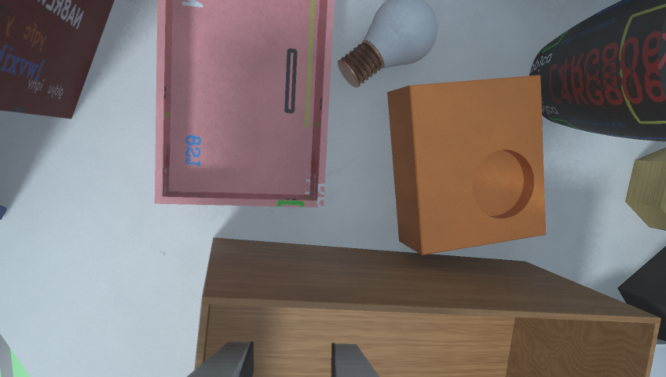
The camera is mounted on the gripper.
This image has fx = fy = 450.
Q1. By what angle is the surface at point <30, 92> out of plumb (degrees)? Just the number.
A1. 0

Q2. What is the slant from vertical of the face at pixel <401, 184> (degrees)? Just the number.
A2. 0

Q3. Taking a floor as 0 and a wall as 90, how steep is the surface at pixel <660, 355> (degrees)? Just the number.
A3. 63

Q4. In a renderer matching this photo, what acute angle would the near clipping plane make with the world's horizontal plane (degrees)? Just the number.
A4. 14

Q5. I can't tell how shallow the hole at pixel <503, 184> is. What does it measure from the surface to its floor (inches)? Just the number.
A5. 0.3

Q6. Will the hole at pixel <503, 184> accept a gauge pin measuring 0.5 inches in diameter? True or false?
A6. True

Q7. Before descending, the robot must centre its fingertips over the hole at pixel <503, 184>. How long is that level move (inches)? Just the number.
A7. 4.2

